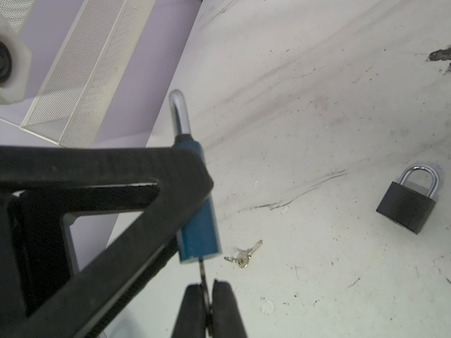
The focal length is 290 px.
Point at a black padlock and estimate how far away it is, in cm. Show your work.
Location: (406, 201)
Edge pixels: (396, 223), (429, 165)
Span in pixels = sqrt((429 - 396)**2 + (223 - 165)**2) = 67 px
Actual span ~ 5.1 cm
Depth = focal length * actual span / span in pixels = 290 * 5.1 / 67 = 22.1 cm
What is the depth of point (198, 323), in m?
0.074
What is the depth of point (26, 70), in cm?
14.4
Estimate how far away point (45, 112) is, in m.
0.549
